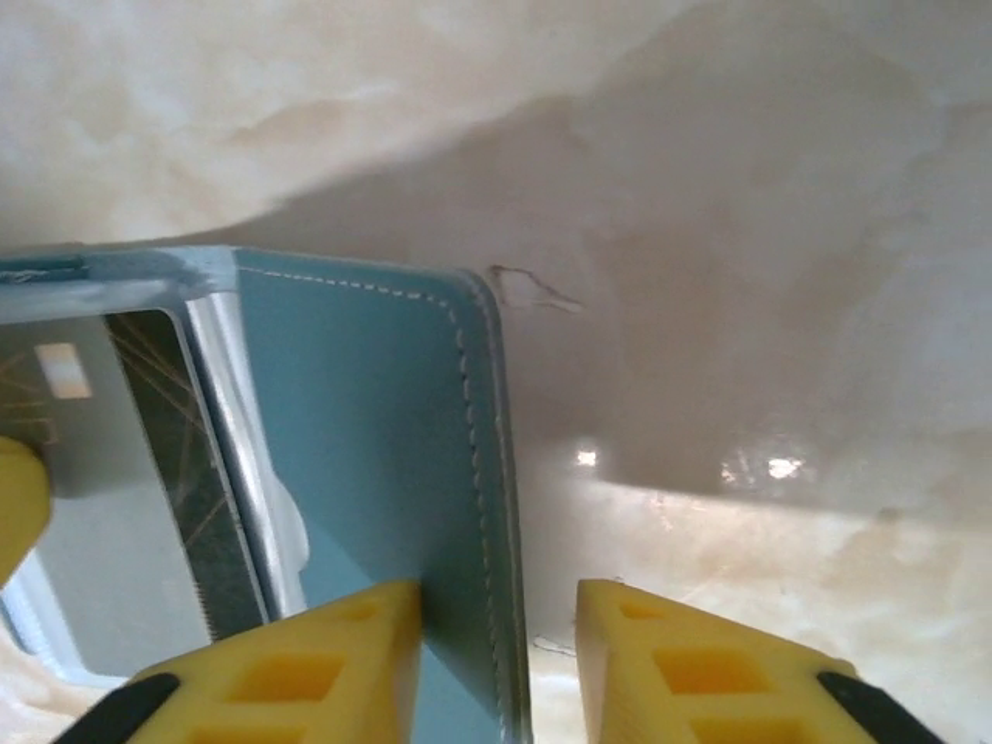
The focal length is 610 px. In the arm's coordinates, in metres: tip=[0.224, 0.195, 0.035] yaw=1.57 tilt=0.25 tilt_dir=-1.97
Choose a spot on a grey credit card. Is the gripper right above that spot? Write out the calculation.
Grey credit card: at (140, 577)
Going straight down, the gripper lands at: (500, 608)
Offset right in the picture ~ -0.083 m
Offset up in the picture ~ -0.019 m (as if seen from straight overhead; perspective puts the point's pixel above the landing spot)
Picture right, in the arm's axes = (cos(yaw), sin(yaw)) = (cos(1.57), sin(1.57)) = (0.001, 1.000)
Picture up, in the arm's axes = (-sin(yaw), cos(yaw)) = (-1.000, 0.001)
Move = offset right * picture right + offset up * picture up = -0.083 * (0.001, 1.000) + (-0.019) * (-1.000, 0.001) = (0.019, -0.083) m
New position = tip + move = (0.224, 0.195) + (0.019, -0.083) = (0.243, 0.112) m
Distance to move = sqrt(0.019**2 + (-0.083)**2) = 0.085 m
Lined up (within 0.02 m)? 0.085 >= 0.02, so no
